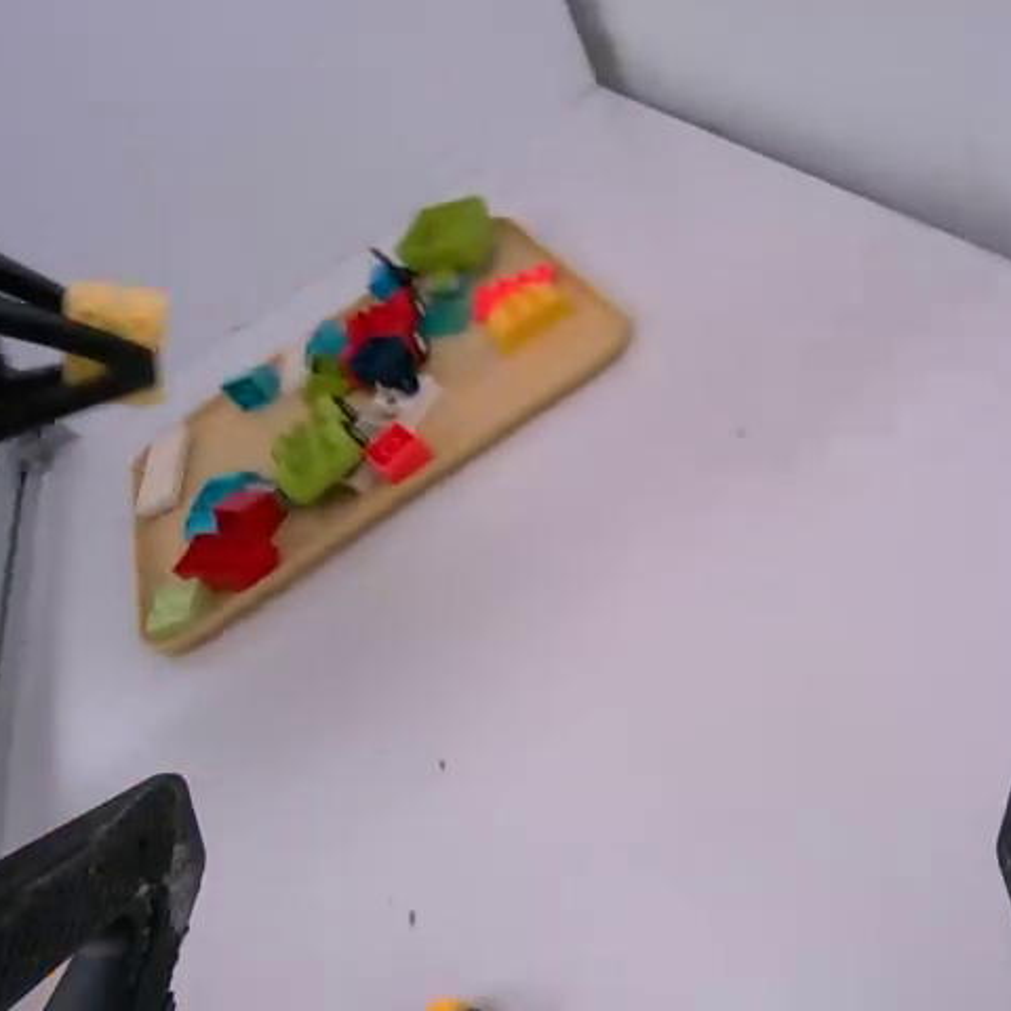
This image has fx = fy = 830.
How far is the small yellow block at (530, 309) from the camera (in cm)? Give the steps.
Actual size ≈ 5.6 cm
Opposite edges: (494, 336), (559, 289)
Size in the image = √((559 - 494)² + (336 - 289)²) = 80 px
Depth = focal length × actual size / size in the image = 830 × 5.6 / 80 = 58.1 cm
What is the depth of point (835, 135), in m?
0.570
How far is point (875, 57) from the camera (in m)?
0.489
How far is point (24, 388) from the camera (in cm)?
29.5
